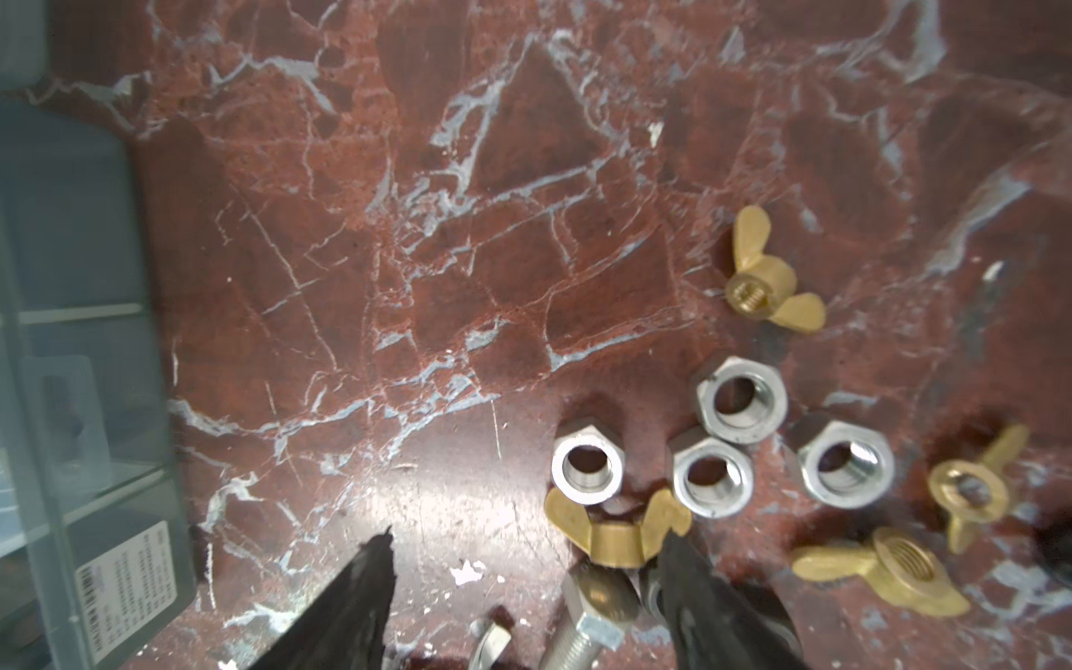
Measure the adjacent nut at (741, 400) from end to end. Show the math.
Physical span ≈ 2.5 cm
Edge pixels: (741, 358), (741, 443)
Span in the image = 443 - 358 = 85 px
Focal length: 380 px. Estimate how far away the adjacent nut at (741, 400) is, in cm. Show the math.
Distance = focal length · physical span / span in the image = 380 · 2.5 / 85 = 11.2 cm
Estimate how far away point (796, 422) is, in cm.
12.3
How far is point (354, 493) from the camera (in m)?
0.156
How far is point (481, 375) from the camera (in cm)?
13.9
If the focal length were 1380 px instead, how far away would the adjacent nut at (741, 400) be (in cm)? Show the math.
Distance = focal length · physical span / span in the image = 1380 · 2.5 / 85 = 40.6 cm
